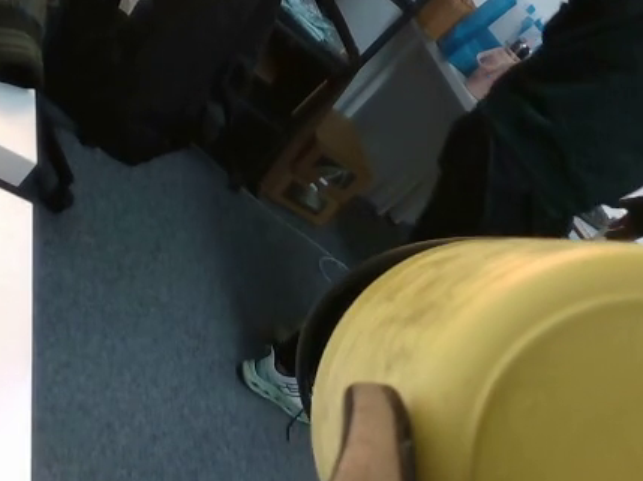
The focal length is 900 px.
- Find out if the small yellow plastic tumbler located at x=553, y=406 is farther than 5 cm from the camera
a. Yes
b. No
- a. Yes
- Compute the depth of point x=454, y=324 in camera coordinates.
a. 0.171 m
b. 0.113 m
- b. 0.113 m
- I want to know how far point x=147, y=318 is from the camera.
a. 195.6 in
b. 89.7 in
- b. 89.7 in
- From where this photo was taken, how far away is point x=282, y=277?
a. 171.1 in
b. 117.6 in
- b. 117.6 in
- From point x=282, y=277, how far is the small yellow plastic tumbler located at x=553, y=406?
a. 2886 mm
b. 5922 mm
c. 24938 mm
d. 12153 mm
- a. 2886 mm
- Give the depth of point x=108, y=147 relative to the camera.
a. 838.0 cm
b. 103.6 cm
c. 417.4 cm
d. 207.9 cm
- d. 207.9 cm
